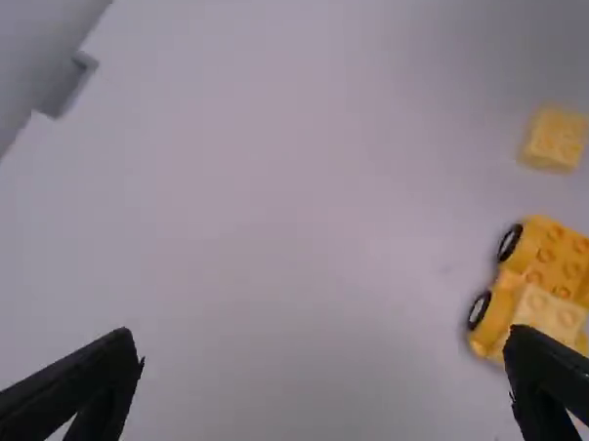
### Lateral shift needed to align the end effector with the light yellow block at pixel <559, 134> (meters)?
right 0.163m

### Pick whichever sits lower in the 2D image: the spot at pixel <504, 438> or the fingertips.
the spot at pixel <504, 438>

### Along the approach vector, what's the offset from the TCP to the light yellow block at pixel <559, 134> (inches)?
7.3in

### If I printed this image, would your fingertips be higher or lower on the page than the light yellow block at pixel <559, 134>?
lower

